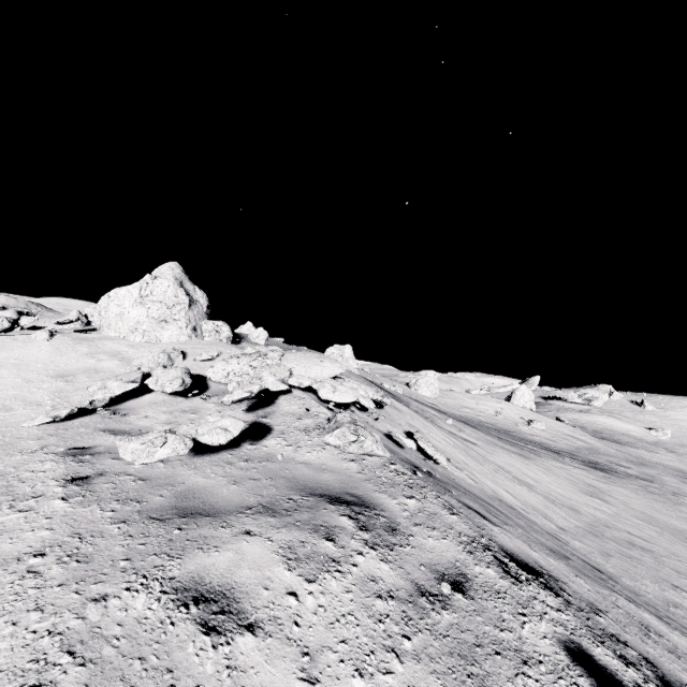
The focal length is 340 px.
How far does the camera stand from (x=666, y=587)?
828cm

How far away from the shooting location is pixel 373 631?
8.83 ft

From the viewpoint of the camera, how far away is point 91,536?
288 cm

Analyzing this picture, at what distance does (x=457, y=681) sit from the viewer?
2564 millimetres

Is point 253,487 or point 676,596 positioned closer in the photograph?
point 253,487

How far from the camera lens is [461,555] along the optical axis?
3834 millimetres

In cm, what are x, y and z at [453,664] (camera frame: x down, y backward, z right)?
(250, -267, 85)

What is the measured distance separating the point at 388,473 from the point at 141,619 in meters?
3.53

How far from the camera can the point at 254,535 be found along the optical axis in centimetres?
320

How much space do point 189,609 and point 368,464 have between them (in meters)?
3.29

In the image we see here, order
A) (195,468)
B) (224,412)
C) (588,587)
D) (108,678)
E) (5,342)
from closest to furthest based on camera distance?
(108,678) → (195,468) → (588,587) → (224,412) → (5,342)

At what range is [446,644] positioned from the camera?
2801mm

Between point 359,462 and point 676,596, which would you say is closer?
point 359,462

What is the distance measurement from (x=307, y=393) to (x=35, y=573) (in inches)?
222

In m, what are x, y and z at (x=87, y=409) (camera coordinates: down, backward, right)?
(1.24, -6.44, -4.80)

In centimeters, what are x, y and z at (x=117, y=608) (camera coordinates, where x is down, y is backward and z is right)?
(174, -225, -148)

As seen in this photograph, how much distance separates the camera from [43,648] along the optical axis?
1.93m

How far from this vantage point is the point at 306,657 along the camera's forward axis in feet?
7.76

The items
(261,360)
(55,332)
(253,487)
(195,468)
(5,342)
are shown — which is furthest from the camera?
(55,332)

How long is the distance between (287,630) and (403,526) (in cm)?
183

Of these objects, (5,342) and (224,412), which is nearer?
(224,412)

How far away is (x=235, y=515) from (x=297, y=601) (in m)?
1.12

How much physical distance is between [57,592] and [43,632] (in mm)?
297
